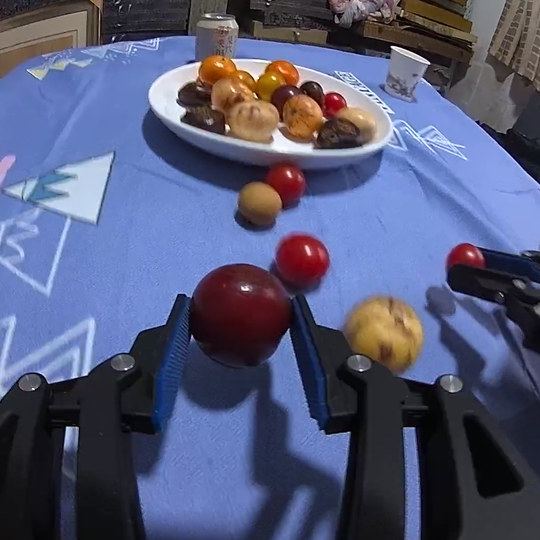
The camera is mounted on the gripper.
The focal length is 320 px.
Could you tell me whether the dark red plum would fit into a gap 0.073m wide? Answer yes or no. Yes.
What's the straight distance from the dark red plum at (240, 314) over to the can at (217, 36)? Around 0.436m.
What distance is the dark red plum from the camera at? Around 0.102m.
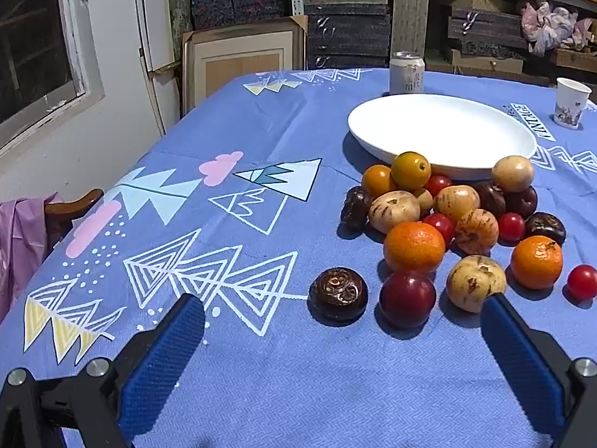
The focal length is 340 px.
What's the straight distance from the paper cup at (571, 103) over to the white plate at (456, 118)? Around 0.244m.
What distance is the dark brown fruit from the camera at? Around 0.226m.
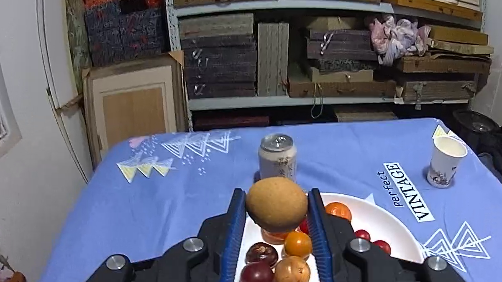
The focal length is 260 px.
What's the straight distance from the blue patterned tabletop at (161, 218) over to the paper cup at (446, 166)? Around 0.517m.
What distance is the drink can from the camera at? Around 0.415m.
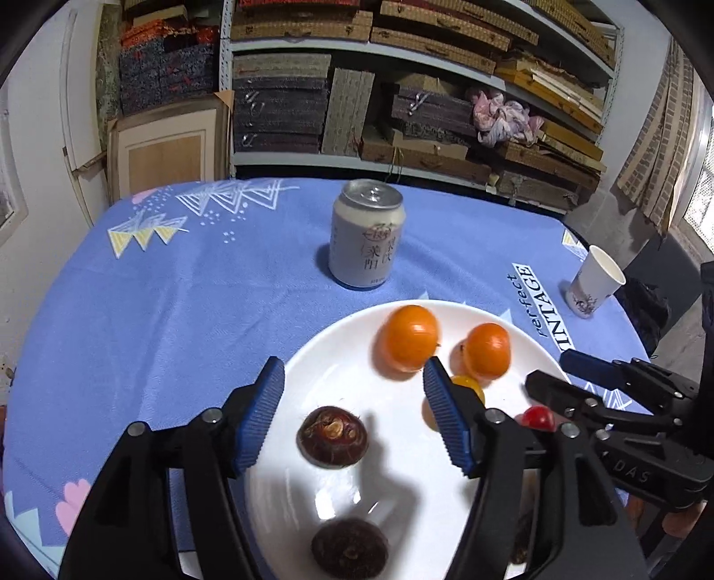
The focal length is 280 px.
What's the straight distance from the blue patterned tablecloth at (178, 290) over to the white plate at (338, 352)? Around 0.176m.
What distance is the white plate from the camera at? Around 0.191m.
